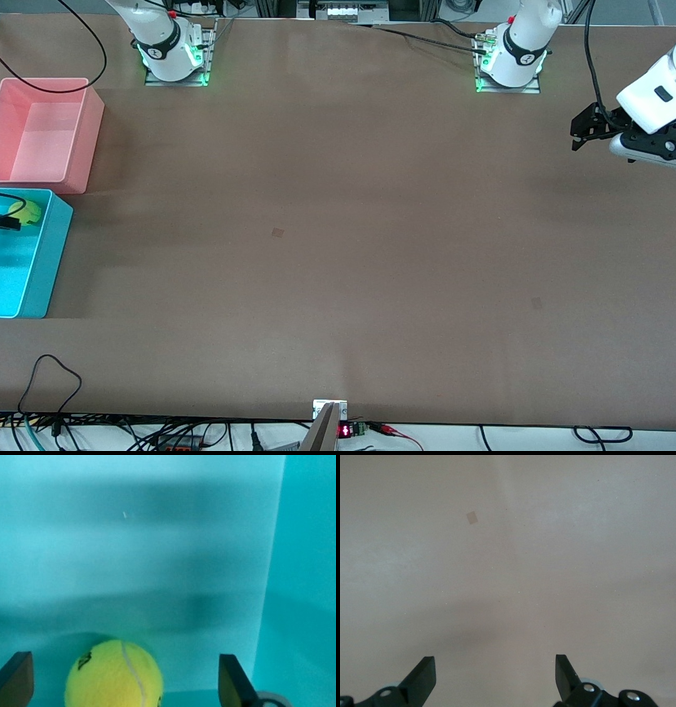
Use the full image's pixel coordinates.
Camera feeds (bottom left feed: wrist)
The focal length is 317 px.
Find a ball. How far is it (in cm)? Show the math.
Position in the image: (115, 689)
Edges: (65, 690), (162, 690)
Size in the image = 162 − 65 = 97 px
True size ≈ 6.4 cm
Depth = focal length × true size / size in the image = 317 × 6.4 / 97 = 20.9 cm
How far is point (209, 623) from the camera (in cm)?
24.6
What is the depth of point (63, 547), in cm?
21.6
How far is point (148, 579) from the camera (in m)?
0.23
